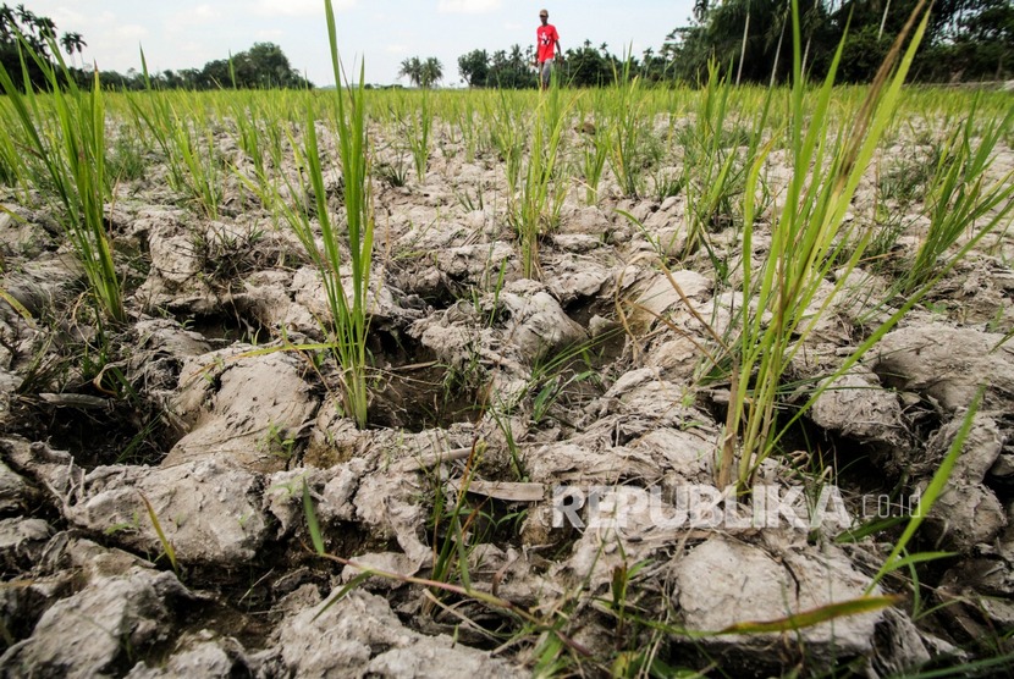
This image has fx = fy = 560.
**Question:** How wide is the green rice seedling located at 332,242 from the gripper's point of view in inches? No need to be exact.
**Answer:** approximately 3 in

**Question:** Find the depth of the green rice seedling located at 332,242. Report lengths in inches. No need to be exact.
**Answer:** approximately 20 in

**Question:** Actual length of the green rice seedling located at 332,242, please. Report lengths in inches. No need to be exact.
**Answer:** approximately 16 in

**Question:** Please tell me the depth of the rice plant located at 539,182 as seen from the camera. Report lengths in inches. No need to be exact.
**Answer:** approximately 34 in

